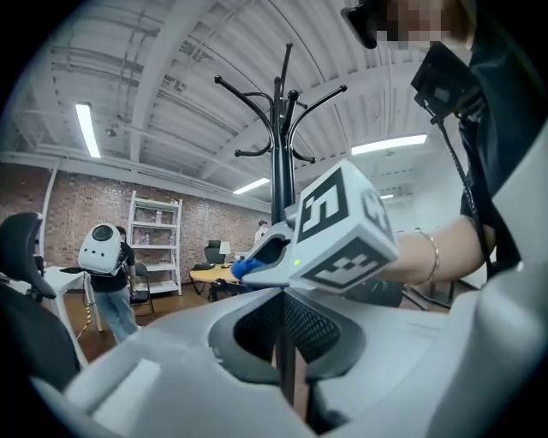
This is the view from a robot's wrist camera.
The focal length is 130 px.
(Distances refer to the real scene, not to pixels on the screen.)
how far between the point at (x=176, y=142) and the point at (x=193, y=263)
Approximately 276.0 centimeters.

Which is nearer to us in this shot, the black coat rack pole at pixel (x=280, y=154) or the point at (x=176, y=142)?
The black coat rack pole at pixel (x=280, y=154), it seems.

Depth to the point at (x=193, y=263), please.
It's about 287.9 centimeters away.

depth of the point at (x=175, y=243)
The camera is 223.2 centimeters from the point at (x=175, y=243).

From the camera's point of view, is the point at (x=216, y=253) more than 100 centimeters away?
Yes.

